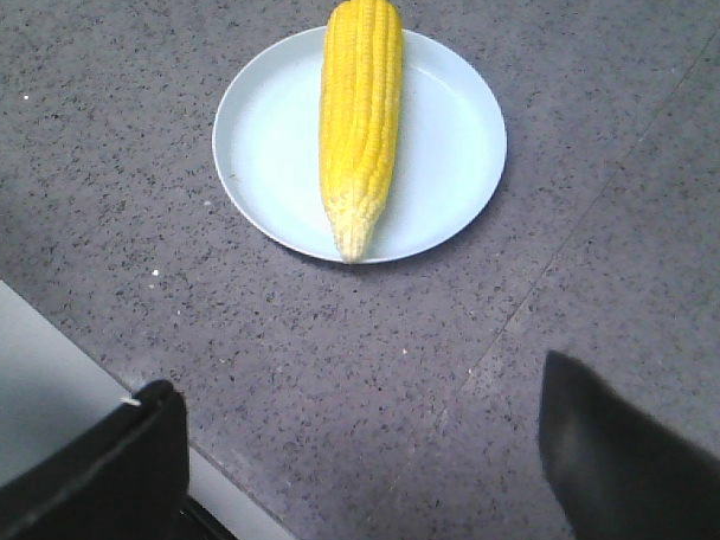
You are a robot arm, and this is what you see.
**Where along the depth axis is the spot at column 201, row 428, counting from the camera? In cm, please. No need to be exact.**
31

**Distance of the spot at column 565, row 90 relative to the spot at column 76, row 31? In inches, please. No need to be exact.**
14

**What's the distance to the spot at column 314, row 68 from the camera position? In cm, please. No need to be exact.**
41

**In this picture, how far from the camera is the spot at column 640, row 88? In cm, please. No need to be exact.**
41

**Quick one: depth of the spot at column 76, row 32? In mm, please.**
420

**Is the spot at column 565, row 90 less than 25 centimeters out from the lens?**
No.

